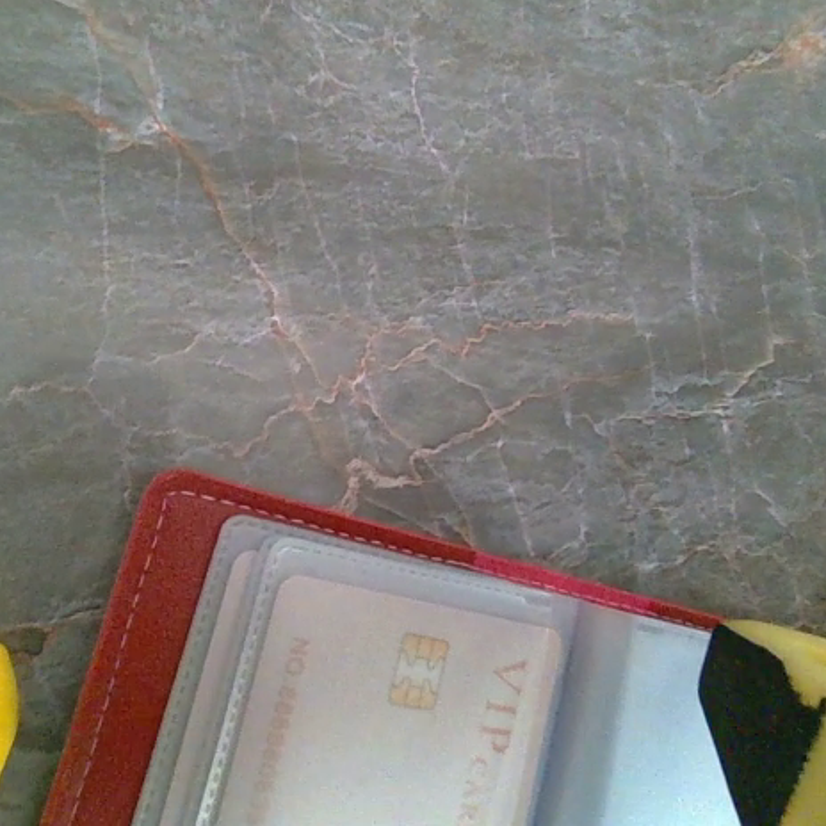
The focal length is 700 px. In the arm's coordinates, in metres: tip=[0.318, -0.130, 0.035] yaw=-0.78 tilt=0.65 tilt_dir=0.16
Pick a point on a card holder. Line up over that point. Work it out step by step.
Card holder: at (152, 593)
Going straight down, the gripper lands at: (316, 632)
Offset right in the picture ≈ -0.025 m
Offset up in the picture ≈ 0.006 m
Picture right, in the arm's axes = (cos(yaw), sin(yaw)) = (cos(-0.78), sin(-0.78)) = (0.711, -0.703)
Picture up, in the arm's axes = (-sin(yaw), cos(yaw)) = (0.703, 0.711)
Move = offset right × picture right + offset up × picture up = -0.025 × (0.711, -0.703) + 0.006 × (0.703, 0.711) = (-0.014, 0.022) m
Goal = tip + move = (0.318, -0.130) + (-0.014, 0.022) = (0.304, -0.108) m
Length of the move = √((-0.014)² + 0.022²) = 0.026 m
Already lined up (within 0.02 m)? 0.026 ≥ 0.02, so no
